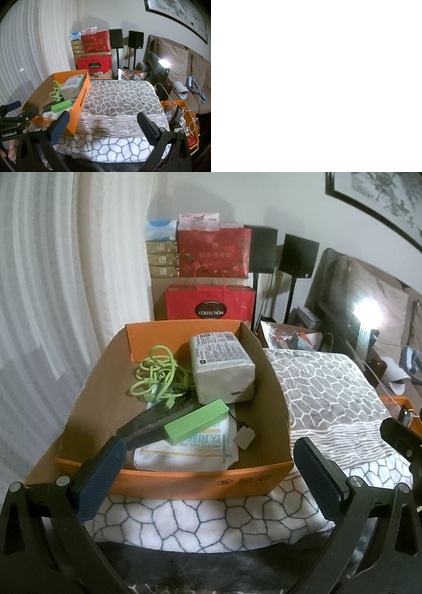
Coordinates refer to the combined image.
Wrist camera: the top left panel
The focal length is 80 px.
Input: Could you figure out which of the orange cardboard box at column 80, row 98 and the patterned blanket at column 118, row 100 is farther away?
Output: The patterned blanket, I'd say.
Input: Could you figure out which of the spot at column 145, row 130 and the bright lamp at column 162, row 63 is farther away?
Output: The bright lamp at column 162, row 63, I'd say.
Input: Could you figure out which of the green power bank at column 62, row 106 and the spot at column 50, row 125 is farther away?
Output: The green power bank at column 62, row 106, I'd say.
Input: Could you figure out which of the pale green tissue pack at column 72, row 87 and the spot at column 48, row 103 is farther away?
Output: The spot at column 48, row 103, I'd say.
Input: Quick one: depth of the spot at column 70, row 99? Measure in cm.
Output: Roughly 32.2 cm from the viewpoint.
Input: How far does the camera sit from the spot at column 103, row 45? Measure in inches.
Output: Roughly 27.8 in from the viewpoint.
